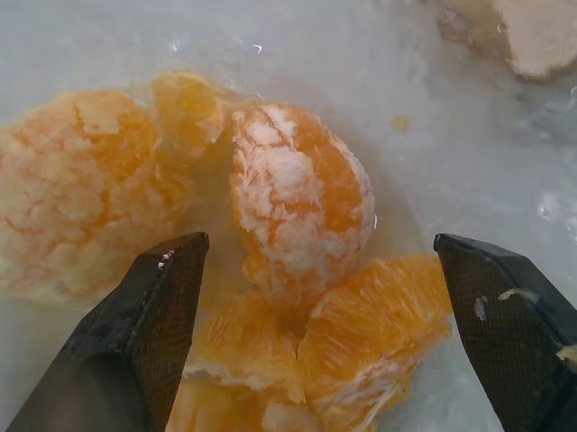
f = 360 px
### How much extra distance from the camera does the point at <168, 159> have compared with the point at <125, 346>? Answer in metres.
0.040

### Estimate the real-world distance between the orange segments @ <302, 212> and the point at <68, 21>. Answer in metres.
0.101

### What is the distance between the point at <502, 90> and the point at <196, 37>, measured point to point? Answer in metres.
0.116

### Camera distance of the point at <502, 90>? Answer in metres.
0.136

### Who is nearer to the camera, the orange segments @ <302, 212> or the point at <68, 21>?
orange segments @ <302, 212>

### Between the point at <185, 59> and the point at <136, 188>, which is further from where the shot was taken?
point at <185, 59>

